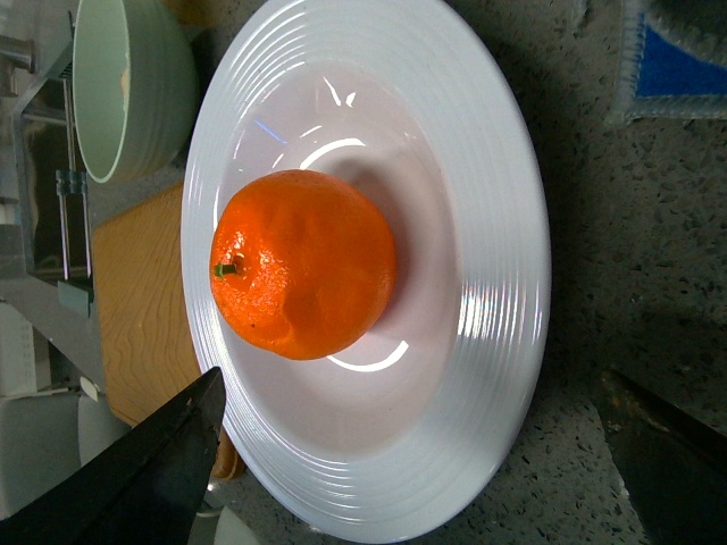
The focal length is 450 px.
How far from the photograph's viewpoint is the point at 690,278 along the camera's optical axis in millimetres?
116

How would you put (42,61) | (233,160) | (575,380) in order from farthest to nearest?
1. (42,61)
2. (233,160)
3. (575,380)

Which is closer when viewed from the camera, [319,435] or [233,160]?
[319,435]

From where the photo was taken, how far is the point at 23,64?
29.17 inches

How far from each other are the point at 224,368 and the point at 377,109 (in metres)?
0.154

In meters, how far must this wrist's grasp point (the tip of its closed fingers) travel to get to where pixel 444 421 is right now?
0.049

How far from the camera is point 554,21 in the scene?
136 mm

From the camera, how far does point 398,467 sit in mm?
157

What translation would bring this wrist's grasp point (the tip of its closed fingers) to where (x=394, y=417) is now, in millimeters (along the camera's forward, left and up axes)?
(72, -4, -31)

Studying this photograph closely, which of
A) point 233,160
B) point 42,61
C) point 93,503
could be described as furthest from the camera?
point 42,61

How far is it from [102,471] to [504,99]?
0.378 feet

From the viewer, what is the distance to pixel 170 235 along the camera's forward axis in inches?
12.88

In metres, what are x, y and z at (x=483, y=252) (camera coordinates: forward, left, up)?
(0.126, -0.033, 0.007)

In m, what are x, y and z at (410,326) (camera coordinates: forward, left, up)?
(0.180, -0.018, -0.019)

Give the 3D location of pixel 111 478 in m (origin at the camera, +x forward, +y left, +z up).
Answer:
(0.066, 0.037, -0.030)

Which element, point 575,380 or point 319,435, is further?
point 319,435

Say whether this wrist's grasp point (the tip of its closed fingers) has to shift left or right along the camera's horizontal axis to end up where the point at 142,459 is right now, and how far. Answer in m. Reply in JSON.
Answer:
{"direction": "left", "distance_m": 0.043}

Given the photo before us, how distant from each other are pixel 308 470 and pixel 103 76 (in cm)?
32.6

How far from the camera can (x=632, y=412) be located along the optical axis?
0.088 meters

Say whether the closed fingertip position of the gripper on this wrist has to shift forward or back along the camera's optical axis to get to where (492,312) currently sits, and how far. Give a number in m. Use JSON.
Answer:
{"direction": "forward", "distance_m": 0.025}

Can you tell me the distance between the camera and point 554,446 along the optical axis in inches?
5.77

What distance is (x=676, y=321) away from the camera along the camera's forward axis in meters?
0.119

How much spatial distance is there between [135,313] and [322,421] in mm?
271

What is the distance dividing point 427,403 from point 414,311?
4.0cm

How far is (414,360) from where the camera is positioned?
0.177m

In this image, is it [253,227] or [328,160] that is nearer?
[253,227]

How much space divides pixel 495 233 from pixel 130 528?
10.2cm
